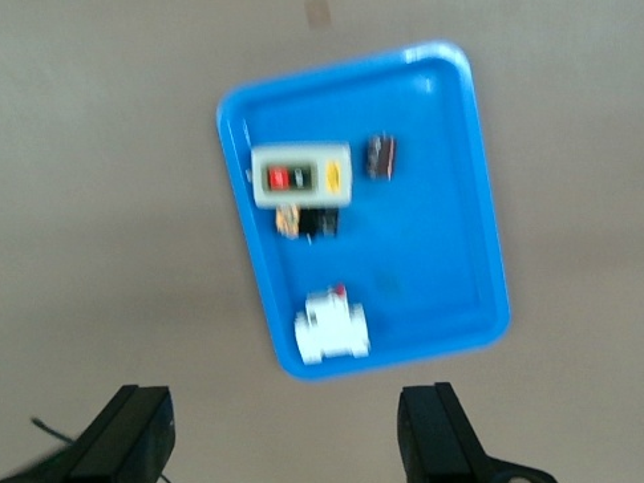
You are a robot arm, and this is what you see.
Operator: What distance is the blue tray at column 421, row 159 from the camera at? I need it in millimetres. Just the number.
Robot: 561
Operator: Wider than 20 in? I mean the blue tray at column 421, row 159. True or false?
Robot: false
